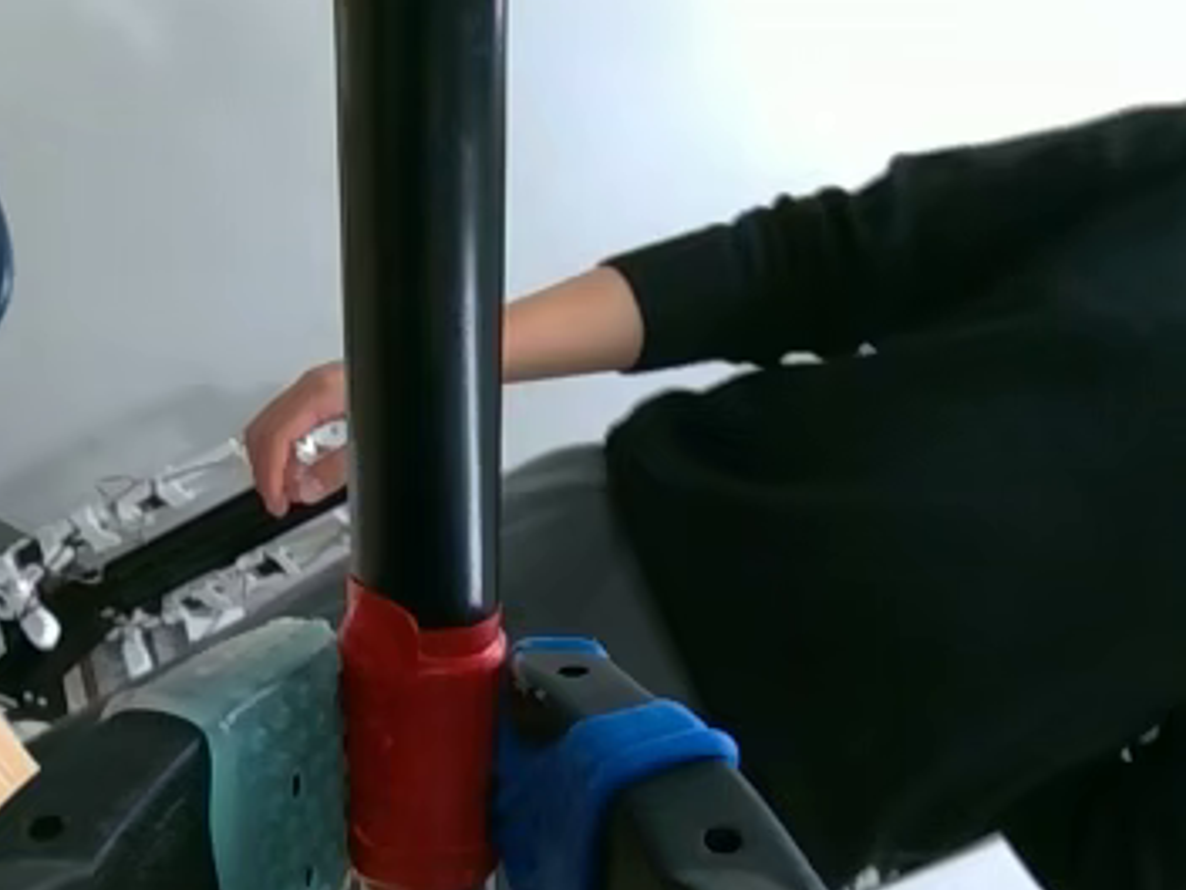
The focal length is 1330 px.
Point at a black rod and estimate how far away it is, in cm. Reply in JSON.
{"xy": [419, 254], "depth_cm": 10.2}
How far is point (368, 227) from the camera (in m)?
0.103
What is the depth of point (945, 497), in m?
0.761
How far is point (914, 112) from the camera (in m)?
1.780
